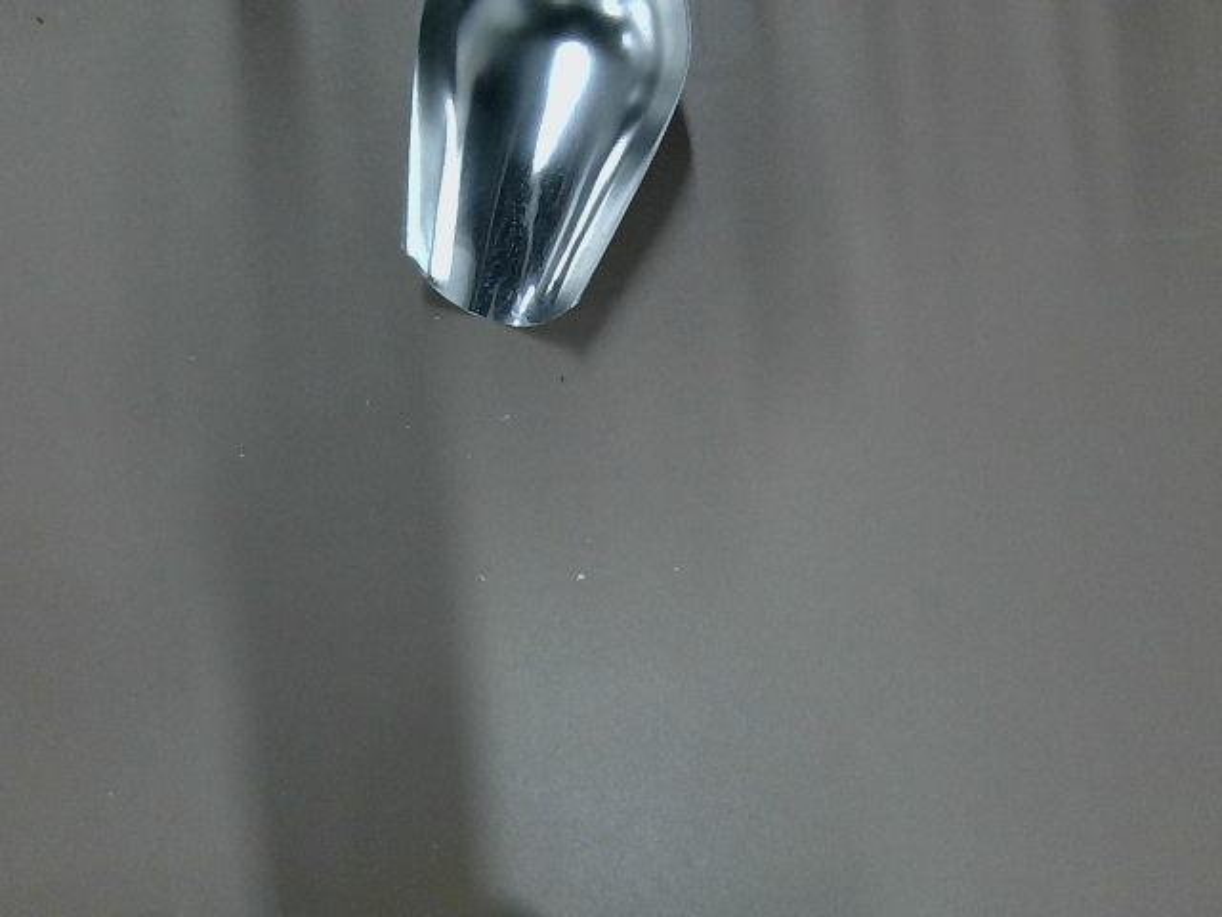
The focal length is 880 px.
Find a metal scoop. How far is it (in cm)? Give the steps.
Position in the image: (535, 153)
Opposite edges: (407, 153), (647, 166)
Apparent span = √((647 − 407)² + (166 − 153)²) = 240 px
True span ≈ 8.9 cm
Depth = focal length × true span / apparent span = 880 × 8.9 / 240 = 32.6 cm
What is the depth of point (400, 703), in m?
0.351
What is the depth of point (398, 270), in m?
0.349
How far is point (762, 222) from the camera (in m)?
0.349
